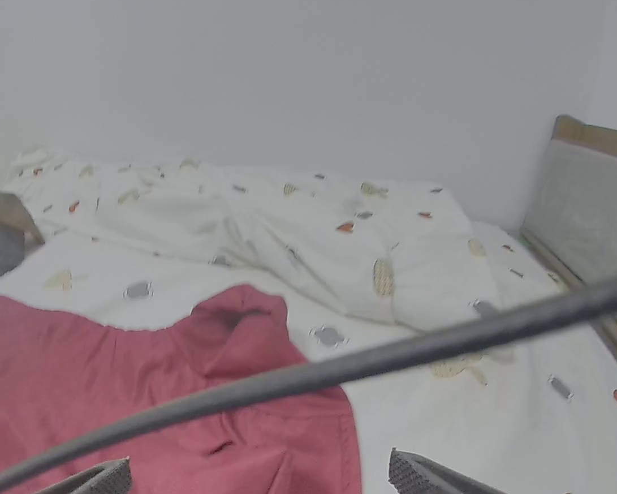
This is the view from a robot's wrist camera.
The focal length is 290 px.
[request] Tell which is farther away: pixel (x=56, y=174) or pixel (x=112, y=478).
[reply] Probably pixel (x=56, y=174).
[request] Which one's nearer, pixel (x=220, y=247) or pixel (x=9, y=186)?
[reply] Pixel (x=220, y=247) is nearer the lens.
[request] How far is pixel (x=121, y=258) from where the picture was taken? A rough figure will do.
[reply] Around 0.48 m.
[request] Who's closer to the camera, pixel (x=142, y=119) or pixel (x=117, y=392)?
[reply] Pixel (x=117, y=392), it seems.
